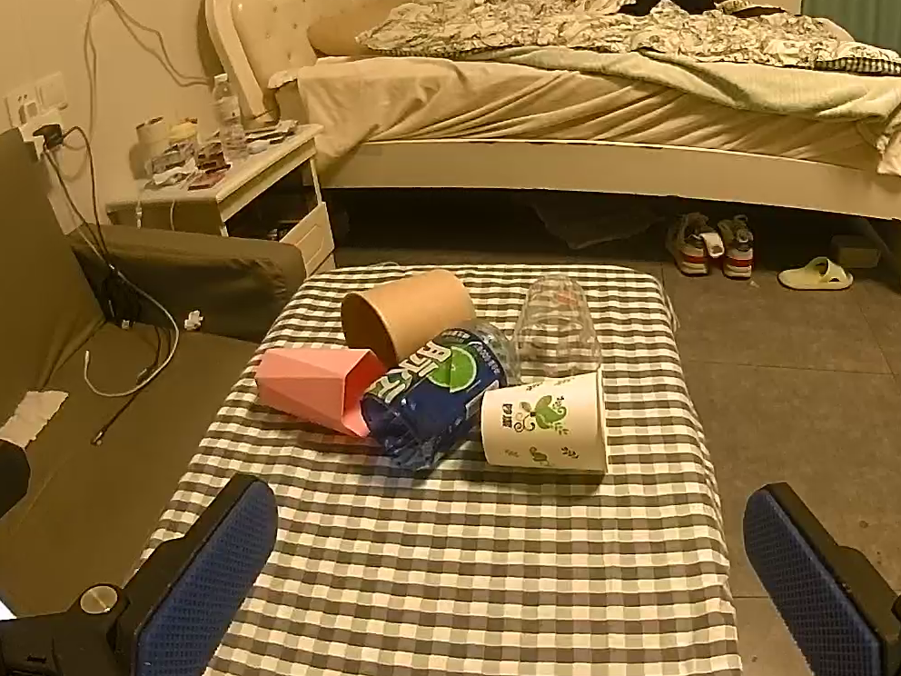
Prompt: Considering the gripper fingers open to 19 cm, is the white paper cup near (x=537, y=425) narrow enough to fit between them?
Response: Yes.

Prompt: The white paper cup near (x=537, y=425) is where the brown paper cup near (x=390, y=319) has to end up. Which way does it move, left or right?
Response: Right.

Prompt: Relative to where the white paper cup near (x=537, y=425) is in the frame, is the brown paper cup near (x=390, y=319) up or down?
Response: Up.

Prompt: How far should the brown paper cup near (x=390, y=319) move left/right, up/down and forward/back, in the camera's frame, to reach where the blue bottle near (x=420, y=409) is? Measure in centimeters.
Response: Right by 3.1 cm, down by 5.9 cm, back by 5.0 cm.

